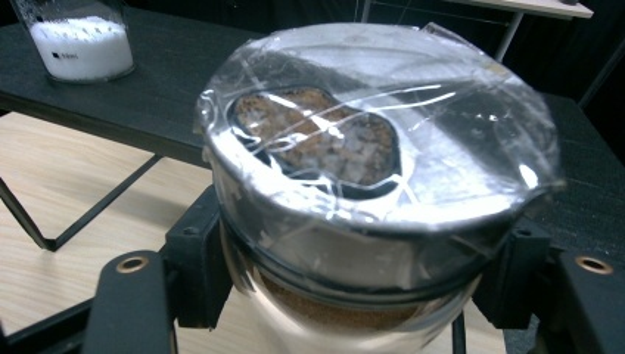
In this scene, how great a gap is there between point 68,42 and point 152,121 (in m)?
0.082

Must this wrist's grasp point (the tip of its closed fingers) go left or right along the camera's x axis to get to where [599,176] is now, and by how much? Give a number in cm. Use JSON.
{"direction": "right", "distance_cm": 15.8}

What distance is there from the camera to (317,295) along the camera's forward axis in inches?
2.43

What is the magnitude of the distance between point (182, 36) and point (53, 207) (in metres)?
0.265

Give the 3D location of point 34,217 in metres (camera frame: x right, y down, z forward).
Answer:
(-0.323, 0.046, 0.371)

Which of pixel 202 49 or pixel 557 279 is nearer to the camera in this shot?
pixel 557 279

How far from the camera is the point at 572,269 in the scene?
2.46 inches

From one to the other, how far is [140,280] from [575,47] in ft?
7.525

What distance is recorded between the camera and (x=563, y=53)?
1.725 metres

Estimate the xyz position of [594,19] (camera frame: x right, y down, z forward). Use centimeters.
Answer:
(141.4, -78.9, 159.0)

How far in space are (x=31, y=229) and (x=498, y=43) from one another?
1.984 metres

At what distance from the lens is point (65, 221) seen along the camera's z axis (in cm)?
37.0

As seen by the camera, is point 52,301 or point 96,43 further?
point 52,301

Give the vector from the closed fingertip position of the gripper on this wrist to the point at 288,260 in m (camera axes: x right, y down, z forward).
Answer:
(-0.013, 0.007, -0.053)

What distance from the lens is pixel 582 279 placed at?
6.0 cm

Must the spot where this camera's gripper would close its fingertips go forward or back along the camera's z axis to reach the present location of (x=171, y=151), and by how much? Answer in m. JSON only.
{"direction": "forward", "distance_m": 0.066}

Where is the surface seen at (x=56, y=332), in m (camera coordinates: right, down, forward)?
(-0.050, 0.030, 0.062)

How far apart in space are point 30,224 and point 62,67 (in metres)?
0.197

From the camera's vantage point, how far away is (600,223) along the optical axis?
0.154 m

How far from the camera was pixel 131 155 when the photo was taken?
1.542ft

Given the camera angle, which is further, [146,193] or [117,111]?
[146,193]

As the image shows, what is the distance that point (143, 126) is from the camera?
0.183m

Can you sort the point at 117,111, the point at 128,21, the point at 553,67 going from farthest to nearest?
the point at 553,67 > the point at 128,21 > the point at 117,111

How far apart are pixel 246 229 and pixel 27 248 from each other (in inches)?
16.08

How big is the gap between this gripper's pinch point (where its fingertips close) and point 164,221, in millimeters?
330

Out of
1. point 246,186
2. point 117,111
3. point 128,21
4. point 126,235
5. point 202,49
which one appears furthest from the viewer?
point 126,235

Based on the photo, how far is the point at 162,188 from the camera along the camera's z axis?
1.397 ft
